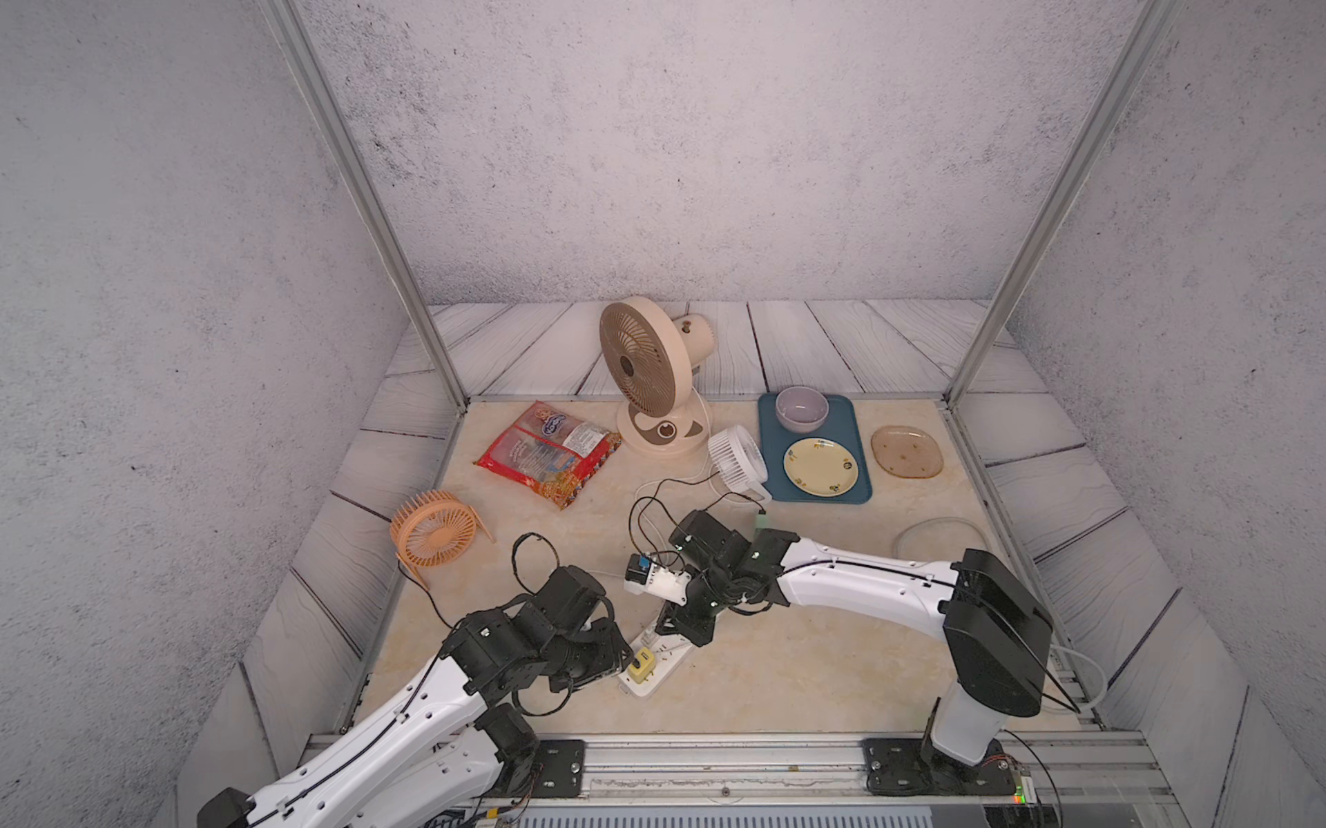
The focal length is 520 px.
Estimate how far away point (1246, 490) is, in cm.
62.5
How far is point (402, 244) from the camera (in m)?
0.974
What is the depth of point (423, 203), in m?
0.923
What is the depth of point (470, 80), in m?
0.783
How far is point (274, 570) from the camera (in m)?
0.697
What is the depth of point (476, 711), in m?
0.502
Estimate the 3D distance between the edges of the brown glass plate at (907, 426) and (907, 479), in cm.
12.2
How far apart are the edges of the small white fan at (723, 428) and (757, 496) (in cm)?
14.7
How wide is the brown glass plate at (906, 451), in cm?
14.6
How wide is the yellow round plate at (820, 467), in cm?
16.2
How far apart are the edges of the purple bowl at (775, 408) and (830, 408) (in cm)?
11.9
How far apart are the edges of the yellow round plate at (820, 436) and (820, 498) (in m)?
0.148
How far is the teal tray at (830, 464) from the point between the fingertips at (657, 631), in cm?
52.4
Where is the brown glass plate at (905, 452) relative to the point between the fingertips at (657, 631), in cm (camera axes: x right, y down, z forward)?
52.3, -25.7, 34.6
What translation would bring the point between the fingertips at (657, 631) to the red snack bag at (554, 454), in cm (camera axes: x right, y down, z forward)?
-22.2, -25.5, 29.0
